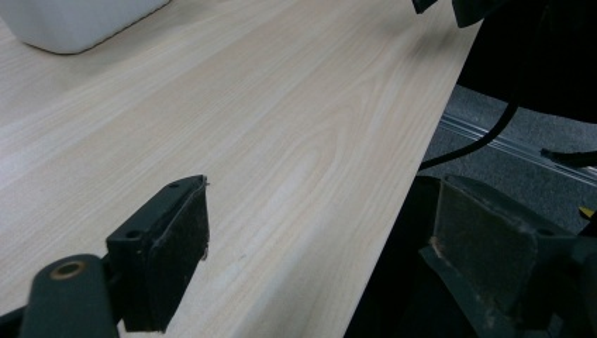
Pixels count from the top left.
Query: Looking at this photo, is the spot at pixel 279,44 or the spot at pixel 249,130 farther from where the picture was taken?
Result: The spot at pixel 279,44.
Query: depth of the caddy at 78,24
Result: About 232 millimeters.
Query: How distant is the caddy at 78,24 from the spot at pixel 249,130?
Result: About 163 millimeters.
